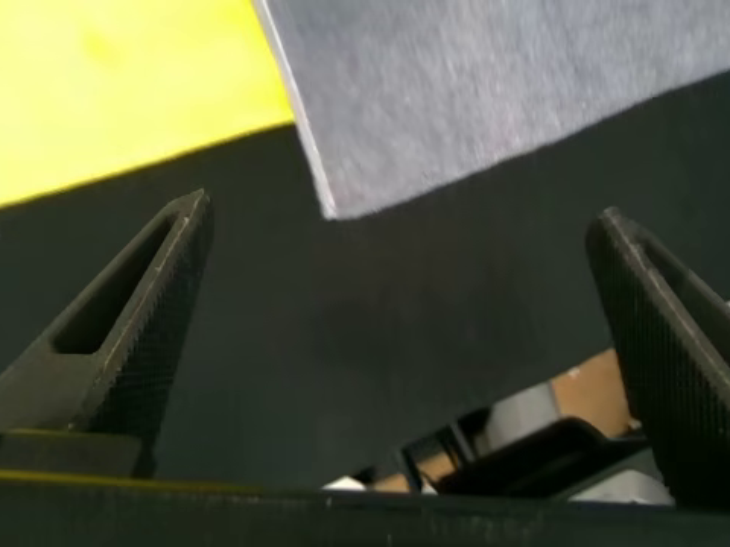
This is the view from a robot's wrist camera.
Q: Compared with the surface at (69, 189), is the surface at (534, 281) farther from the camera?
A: Yes
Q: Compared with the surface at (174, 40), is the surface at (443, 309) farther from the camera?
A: Yes
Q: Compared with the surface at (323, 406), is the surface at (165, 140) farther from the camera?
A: No
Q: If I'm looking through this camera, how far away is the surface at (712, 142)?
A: About 14.0 inches.
